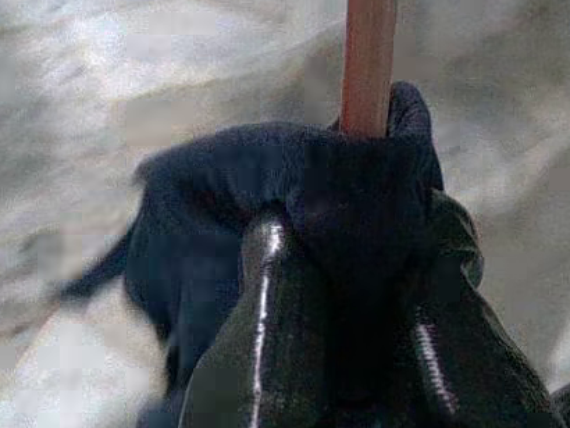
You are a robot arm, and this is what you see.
Camera-wise, the navy cloth at (278, 186) or the spot at (437, 45), which is closer?
Answer: Looks like the navy cloth at (278, 186).
How far is the spot at (257, 97) from me, looking through this camera (inches)? No need to be exact.
Answer: It's roughly 33 in from the lens.
What distance is the spot at (31, 277) from the camera at (inches)? No need to be exact.
Answer: Estimated at 28 in.
